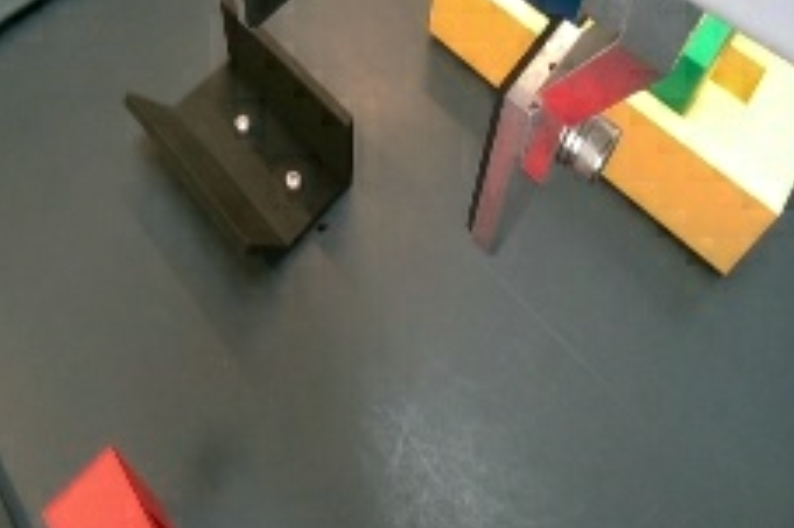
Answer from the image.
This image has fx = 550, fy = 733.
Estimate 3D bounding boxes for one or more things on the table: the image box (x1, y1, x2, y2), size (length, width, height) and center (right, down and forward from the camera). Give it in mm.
1. black metal bracket: [126, 0, 353, 255], [119, 87, 47], [-99, -67, 333] mm

